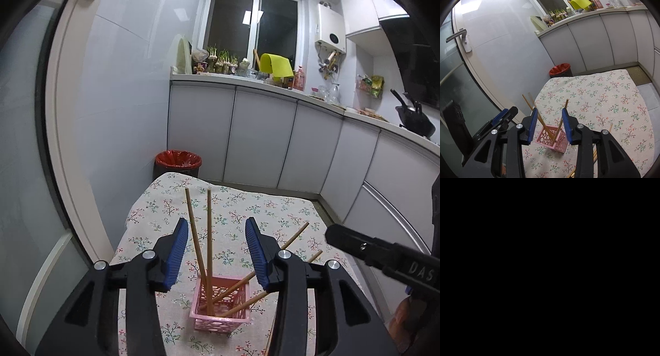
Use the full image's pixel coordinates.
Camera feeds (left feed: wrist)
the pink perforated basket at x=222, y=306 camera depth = 10.0 inches
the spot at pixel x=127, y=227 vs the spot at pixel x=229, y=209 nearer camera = the spot at pixel x=127, y=227
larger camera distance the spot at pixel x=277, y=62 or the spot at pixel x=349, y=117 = the spot at pixel x=277, y=62
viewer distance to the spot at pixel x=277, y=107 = 37.0 inches
